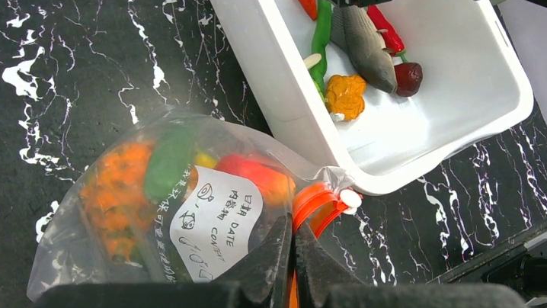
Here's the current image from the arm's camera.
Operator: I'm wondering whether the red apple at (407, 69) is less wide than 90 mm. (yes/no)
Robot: yes
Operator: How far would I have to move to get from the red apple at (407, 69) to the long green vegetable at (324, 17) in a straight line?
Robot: 141 mm
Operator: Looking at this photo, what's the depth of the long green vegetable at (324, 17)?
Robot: 464 mm
